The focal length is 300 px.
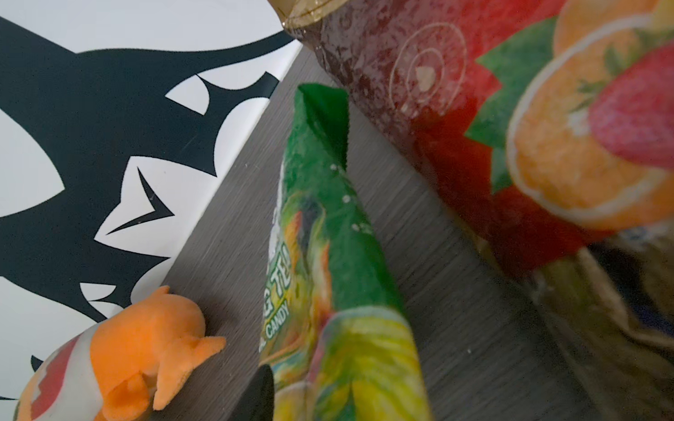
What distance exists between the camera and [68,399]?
21.7 cm

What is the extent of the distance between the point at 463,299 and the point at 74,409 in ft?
0.916

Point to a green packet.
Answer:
[331,264]

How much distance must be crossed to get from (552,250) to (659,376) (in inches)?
1.32

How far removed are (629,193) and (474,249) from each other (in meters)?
0.068

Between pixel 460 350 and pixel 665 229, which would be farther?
pixel 460 350

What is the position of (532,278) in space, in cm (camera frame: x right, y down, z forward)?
(6.2, 2.0, 9.9)

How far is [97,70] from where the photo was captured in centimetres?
21.6

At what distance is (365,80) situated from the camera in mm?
134

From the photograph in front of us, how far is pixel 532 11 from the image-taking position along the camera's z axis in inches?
3.49

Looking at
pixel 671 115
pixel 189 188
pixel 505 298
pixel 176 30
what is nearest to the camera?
pixel 671 115

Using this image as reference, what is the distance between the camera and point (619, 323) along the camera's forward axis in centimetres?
8.0

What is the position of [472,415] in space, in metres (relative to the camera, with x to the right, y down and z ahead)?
(0.055, 0.078, 0.127)

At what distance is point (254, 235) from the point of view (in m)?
0.249

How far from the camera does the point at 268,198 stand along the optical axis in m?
0.248

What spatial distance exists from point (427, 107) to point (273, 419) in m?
0.108

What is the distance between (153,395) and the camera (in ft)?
0.777

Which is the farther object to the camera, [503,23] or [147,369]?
[147,369]
